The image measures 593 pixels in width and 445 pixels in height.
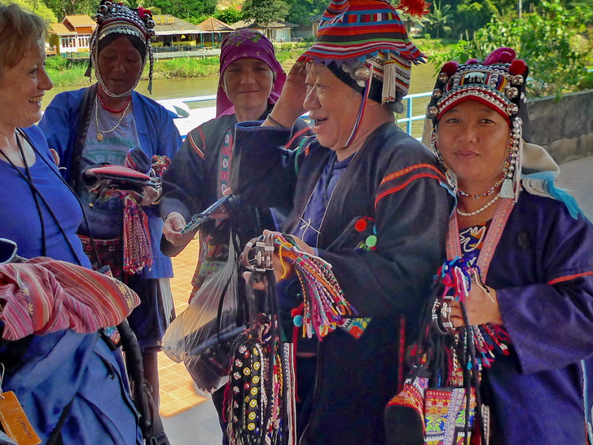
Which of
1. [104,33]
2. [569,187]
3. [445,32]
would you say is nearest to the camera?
[104,33]

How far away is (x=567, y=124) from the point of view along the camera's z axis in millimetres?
9841

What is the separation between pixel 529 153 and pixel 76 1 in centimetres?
3530

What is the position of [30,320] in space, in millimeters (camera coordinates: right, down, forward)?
(-568, 210, 1389)

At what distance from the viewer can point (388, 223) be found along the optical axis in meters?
1.69

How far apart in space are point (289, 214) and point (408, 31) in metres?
0.64

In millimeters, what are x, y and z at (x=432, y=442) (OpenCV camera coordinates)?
(335, 543, 1688)

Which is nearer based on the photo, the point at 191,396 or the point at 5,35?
the point at 5,35

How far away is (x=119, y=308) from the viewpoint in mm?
1633

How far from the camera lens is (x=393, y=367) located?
1.79 meters

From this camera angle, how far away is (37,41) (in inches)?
70.1

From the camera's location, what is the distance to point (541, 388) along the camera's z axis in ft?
5.43

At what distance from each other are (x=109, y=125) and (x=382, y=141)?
139cm

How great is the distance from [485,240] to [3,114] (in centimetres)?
129

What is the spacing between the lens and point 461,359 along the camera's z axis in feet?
5.47

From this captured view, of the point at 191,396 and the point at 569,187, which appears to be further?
the point at 569,187

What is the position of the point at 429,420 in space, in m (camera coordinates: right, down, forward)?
(0.33, 0.49, 1.69)

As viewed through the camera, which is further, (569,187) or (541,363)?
(569,187)

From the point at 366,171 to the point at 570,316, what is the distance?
23.2 inches

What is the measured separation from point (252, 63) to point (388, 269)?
1.09 meters

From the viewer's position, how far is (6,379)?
1.44 m

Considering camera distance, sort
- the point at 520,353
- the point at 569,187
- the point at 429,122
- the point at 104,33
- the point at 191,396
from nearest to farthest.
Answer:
1. the point at 520,353
2. the point at 429,122
3. the point at 104,33
4. the point at 191,396
5. the point at 569,187

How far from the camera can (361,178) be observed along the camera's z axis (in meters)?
1.77
